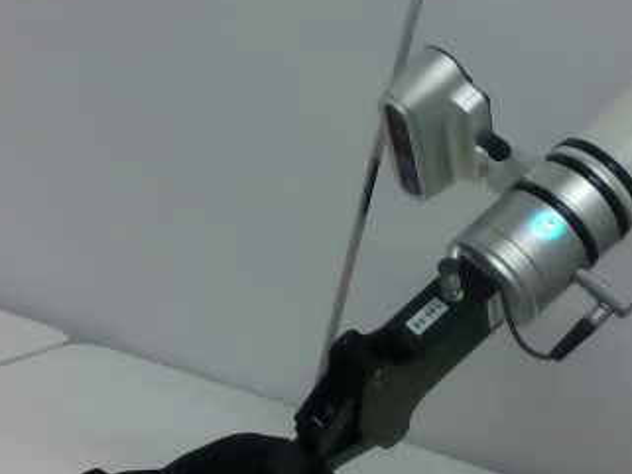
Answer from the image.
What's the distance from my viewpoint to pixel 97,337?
92.4 centimeters
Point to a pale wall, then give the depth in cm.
158,63, 89.2 centimeters
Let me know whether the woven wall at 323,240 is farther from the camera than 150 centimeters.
I don't see any woven wall in this image.
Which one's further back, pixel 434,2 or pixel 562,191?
pixel 434,2
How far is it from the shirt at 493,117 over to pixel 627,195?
The camera can't see the shirt from here.
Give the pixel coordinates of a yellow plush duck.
I can't spot any yellow plush duck.
